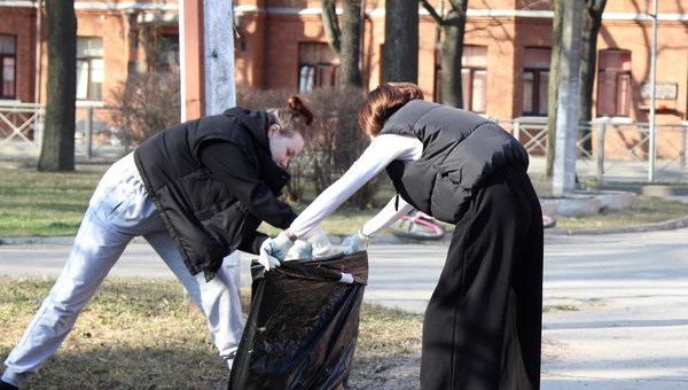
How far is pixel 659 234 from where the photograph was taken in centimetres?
1958

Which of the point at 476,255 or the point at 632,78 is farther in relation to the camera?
the point at 632,78

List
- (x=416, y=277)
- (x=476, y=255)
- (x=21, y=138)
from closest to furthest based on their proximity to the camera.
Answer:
(x=476, y=255) → (x=416, y=277) → (x=21, y=138)

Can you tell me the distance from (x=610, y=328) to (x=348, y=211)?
34.7ft

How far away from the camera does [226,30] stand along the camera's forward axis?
30.3ft

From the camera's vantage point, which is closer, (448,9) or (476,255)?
(476,255)

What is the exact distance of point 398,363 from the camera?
315 inches

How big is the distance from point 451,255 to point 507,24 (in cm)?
3542

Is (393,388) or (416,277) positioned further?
(416,277)

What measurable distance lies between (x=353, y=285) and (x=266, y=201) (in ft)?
1.90

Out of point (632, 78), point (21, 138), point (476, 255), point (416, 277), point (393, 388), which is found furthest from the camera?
point (632, 78)

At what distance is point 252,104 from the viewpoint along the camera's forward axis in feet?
69.6

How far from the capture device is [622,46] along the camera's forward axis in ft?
134

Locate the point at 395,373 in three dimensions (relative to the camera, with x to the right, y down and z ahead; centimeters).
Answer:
(28, 99, 774)

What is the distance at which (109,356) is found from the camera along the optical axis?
788 centimetres

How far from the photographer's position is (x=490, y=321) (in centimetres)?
597

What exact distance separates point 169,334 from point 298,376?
229cm

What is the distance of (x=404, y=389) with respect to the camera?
741 cm

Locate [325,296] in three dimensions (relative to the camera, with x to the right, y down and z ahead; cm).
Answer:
(-9, 47, 639)

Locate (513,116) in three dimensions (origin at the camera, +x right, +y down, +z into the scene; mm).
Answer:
(4972, -2309, 40844)

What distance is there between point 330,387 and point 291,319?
1.23 feet

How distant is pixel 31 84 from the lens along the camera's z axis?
43812 millimetres

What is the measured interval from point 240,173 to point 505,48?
35.1 m
